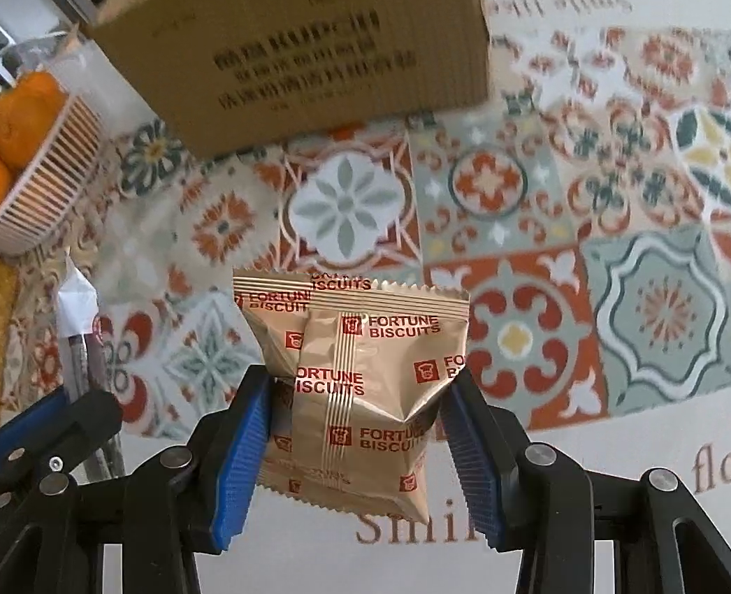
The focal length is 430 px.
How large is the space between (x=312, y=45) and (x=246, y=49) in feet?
0.128

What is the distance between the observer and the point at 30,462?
0.090 metres

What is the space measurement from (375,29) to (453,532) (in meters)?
0.272

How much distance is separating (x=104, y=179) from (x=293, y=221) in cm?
23.5

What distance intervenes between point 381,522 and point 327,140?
9.82 inches

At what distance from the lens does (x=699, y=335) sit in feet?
0.618

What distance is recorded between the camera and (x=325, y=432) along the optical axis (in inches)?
4.13

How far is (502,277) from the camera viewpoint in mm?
231

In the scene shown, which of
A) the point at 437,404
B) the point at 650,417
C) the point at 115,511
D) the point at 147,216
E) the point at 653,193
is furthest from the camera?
the point at 147,216

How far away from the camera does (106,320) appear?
0.298m

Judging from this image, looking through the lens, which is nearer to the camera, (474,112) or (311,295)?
(311,295)

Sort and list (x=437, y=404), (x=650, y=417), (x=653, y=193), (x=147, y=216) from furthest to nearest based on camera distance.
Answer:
1. (x=147, y=216)
2. (x=653, y=193)
3. (x=650, y=417)
4. (x=437, y=404)

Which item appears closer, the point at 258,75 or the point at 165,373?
the point at 258,75

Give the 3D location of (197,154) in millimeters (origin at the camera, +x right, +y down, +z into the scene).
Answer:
(-132, -110, 306)

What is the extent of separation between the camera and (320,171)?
28.4 cm

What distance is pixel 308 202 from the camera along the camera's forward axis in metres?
0.279

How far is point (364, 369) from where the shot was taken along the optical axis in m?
0.105

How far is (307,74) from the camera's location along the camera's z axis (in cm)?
23.7

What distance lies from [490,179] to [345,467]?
202mm

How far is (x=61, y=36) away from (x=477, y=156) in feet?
5.758

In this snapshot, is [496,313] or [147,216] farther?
[147,216]

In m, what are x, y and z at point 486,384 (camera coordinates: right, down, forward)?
(0.063, 0.046, 0.216)

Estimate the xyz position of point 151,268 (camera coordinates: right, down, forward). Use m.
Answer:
(-0.164, -0.019, 0.301)
